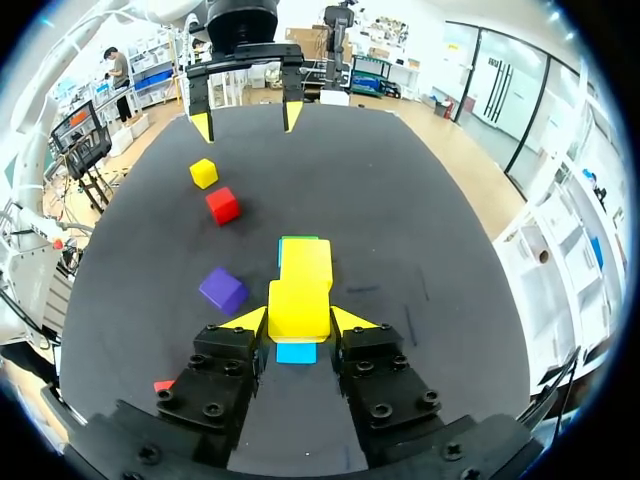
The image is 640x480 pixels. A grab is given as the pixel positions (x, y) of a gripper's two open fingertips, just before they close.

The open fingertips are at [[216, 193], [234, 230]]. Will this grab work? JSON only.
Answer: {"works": true}

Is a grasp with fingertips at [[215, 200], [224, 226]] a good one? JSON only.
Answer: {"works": true}

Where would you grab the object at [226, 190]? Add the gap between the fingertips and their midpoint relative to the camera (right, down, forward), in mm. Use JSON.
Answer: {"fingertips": [[205, 220], [242, 201]], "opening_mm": 54, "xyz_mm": [-104, -29, 253]}

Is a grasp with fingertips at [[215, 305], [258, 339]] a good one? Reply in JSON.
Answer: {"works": false, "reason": "finger_hits_object"}

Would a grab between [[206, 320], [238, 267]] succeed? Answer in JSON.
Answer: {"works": true}

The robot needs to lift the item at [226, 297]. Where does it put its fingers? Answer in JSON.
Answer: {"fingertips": [[201, 324], [251, 267]]}

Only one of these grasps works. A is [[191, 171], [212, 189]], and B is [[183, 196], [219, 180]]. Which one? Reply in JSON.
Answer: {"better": "A", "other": "slips"}

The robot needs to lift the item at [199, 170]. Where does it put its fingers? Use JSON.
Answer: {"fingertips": [[187, 184], [222, 170]]}

